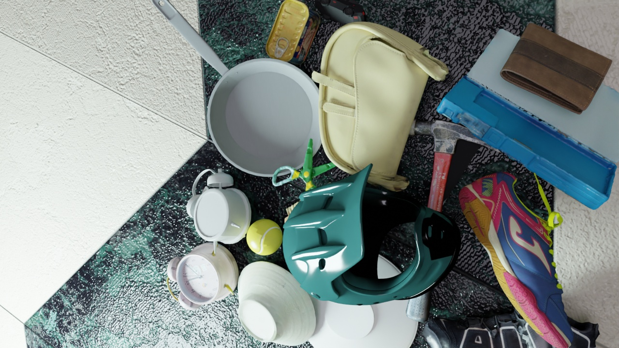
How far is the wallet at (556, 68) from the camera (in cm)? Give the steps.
Opposite edges: (513, 48), (598, 89)
Actual size ≈ 12.9 cm
Size in pixels = √((598 − 513)² + (89 − 48)²) = 94 px
Focal length ≈ 440 px
Depth = focal length × actual size ÷ size in pixels = 440 × 12.9 ÷ 94 = 60.4 cm
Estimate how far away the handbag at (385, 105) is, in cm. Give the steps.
Opposite edges: (394, 30), (345, 172)
Actual size ≈ 22.9 cm
Size in pixels = √((394 − 345)² + (172 − 30)²) = 150 px
Depth = focal length × actual size ÷ size in pixels = 440 × 22.9 ÷ 150 = 67.2 cm
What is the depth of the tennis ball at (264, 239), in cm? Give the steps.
Opposite edges: (264, 218), (264, 255)
Actual size ≈ 6.7 cm
Size in pixels = 255 − 218 = 37 px
Depth = focal length × actual size ÷ size in pixels = 440 × 6.7 ÷ 37 = 79.7 cm
